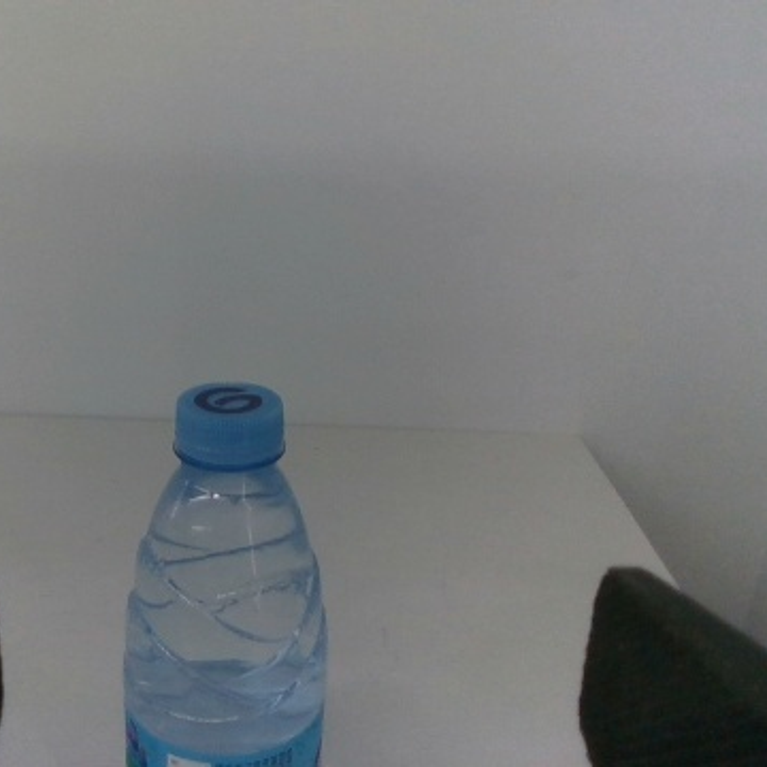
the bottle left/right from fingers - Left: 1 cm.
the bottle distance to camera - 27 cm.
